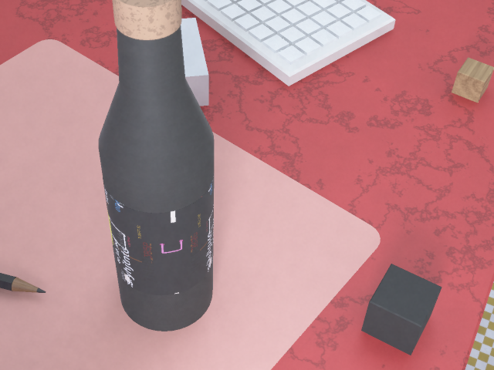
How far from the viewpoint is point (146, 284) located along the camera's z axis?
0.449 m

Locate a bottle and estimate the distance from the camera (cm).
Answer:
(158,173), 38.1 cm

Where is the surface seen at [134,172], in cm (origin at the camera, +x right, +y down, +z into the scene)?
(-5.5, -0.6, 38.1)

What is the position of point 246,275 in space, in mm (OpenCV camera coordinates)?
(0, 60, 516)

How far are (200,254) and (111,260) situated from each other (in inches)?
3.96

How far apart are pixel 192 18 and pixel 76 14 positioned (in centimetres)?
12.2

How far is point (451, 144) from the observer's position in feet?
1.997

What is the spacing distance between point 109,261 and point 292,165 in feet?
0.519

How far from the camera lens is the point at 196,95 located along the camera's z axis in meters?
0.618

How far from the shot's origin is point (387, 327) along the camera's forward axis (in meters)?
0.473

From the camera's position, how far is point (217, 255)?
20.72 inches

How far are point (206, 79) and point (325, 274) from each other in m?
0.188

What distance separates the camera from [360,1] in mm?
706

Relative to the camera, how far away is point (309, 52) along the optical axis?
653 mm

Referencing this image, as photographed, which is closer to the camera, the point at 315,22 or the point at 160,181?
the point at 160,181

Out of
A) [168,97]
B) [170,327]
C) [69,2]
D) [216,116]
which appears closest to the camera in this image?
[168,97]

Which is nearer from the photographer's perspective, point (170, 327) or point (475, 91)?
point (170, 327)

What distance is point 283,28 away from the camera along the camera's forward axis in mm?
674
